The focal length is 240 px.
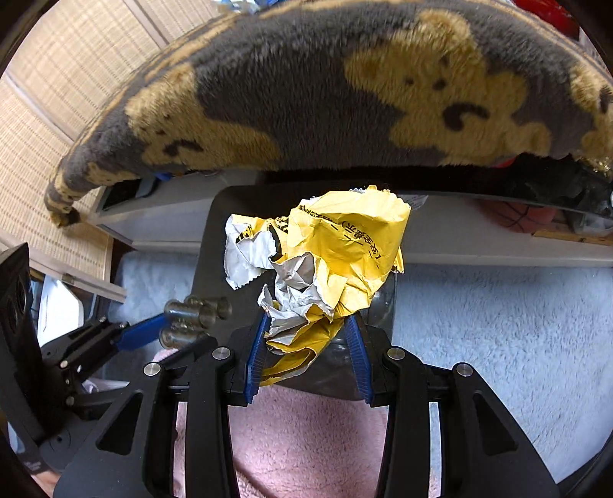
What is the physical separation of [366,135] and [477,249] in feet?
1.08

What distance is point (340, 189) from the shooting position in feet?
0.69

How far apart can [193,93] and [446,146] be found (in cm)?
15.9

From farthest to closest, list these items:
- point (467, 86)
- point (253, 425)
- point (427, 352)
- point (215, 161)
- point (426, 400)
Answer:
point (427, 352)
point (253, 425)
point (215, 161)
point (467, 86)
point (426, 400)

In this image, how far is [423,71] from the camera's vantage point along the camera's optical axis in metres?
0.08

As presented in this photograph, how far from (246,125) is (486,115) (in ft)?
0.48

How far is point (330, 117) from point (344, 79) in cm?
2.8

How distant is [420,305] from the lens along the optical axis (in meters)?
0.37

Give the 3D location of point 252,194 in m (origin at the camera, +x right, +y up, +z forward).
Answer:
(-0.057, 0.060, 0.239)

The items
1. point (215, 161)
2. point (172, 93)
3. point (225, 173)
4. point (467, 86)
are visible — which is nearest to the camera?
point (467, 86)

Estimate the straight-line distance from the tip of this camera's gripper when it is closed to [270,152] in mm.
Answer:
113

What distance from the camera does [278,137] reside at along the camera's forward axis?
0.14 m

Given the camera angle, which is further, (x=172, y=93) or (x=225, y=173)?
(x=225, y=173)

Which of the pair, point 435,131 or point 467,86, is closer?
point 467,86

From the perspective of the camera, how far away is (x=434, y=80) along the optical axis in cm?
7.9

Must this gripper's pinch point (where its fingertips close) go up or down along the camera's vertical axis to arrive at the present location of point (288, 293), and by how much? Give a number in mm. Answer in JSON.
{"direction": "up", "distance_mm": 19}

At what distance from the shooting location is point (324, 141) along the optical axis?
140 mm

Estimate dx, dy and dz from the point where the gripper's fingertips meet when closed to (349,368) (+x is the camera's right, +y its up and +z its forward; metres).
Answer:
(0.033, -0.055, 0.037)

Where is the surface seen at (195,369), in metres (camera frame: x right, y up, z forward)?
(-0.037, -0.039, 0.065)

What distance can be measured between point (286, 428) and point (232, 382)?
20.5 centimetres

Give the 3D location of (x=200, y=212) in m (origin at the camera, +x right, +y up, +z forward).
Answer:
(-0.159, 0.059, 0.328)

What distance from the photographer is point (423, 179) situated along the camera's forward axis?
195 mm

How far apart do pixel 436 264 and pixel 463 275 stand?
5.8cm

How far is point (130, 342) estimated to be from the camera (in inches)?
4.94

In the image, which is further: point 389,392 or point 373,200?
point 373,200

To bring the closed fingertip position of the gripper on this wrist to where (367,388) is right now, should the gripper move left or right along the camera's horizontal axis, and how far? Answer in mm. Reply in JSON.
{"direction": "right", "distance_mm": 19}

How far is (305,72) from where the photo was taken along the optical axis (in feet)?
0.30
